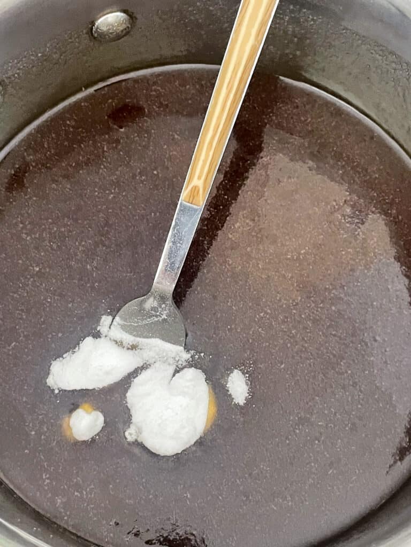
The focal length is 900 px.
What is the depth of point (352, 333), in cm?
35.9
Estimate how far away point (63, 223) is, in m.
0.363
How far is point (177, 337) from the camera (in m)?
0.349
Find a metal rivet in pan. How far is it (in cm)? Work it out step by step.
Pixel: (112, 26)
Edges: (91, 33), (132, 20)
Apparent size = √((132 - 91)² + (33 - 20)²) = 43 px
Actual size ≈ 1.7 cm
Distance from the camera = focal length × actual size / apparent size = 900 × 1.7 / 43 = 35.6 cm
